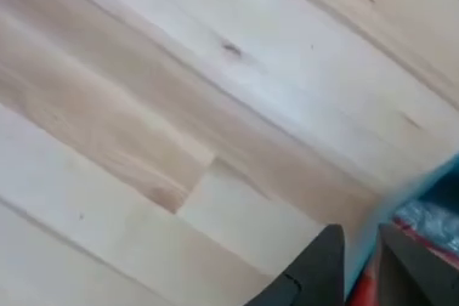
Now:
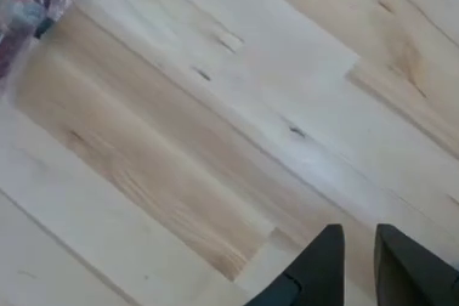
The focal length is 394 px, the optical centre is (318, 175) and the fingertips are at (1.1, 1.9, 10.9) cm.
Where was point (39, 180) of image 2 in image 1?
out of view
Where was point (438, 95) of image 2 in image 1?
[389, 1]
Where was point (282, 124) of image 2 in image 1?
[214, 41]
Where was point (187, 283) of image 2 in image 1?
[124, 219]
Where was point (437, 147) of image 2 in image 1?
[388, 60]
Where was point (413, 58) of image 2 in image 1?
out of view
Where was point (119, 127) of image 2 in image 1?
[26, 54]
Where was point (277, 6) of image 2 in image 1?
out of view
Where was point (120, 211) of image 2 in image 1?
[42, 149]
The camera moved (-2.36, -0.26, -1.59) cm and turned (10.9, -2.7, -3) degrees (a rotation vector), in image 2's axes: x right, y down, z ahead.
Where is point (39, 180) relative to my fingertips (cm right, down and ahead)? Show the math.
Same point in image 1: out of view, so can't triangulate
Depth by eye: about 24.6 cm
Right of the camera: about -17.7 cm
Down from the camera: about 0.3 cm
Offset = (right, down, depth) - fingertips = (-17.7, 0.3, 24.6) - (1.1, 1.9, 10.9) = (-18.8, -1.6, 13.7) cm
Between the fingers? no
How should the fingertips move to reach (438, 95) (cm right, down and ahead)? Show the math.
Same point in image 1: (389, 1)
Lens distortion: small
Corrected for the turn = (389, 1) rotated by (-10.9, 2.7, 3) degrees = (410, 87)
Parallax in x = 410 - 438 = -28 px
Pixels from centre = 410 - 318 = 92 px
Depth = (focal length * move right - pixels from centre * move ahead) / parallax = (394 * (-2.36) - 92 * (-1.59)) / (-28) = (-929.84 - (-146.28)) / (-28) = -783.56 / (-28) = 28.0 cm
Right of the camera = (x - centre x) * depth / focal length = (438 - 318) * 28.0 / 394 = 8.5 cm
Down from the camera = (y - centre y) * depth / focal length = (95 - 175) * 28.0 / 394 = -5.7 cm
Offset = (right, down, depth) - fingertips = (8.5, -5.7, 28.0) - (1.1, 1.9, 10.9) = (7.4, -7.6, 17.1) cm
Between the fingers? no
